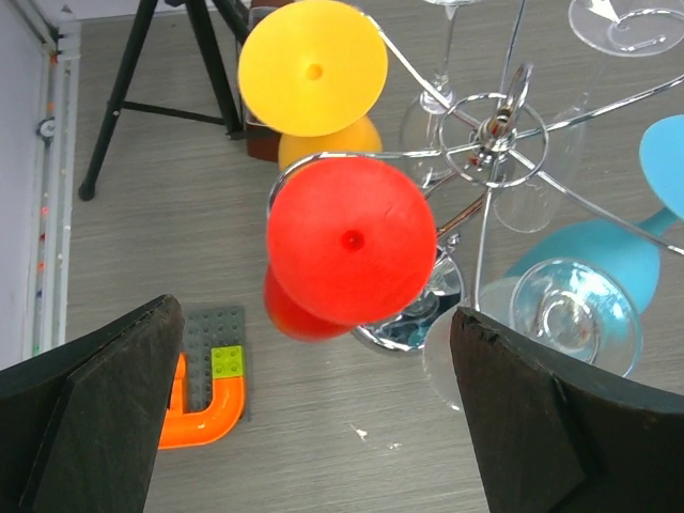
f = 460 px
[request] Tell me how wide the red foot disc seen at (351, 224) is.
[reply] Around 7.4 centimetres across.
[request] distance from camera to the red foot disc seen at (351, 224)?
[reply] It's about 20.4 centimetres away.
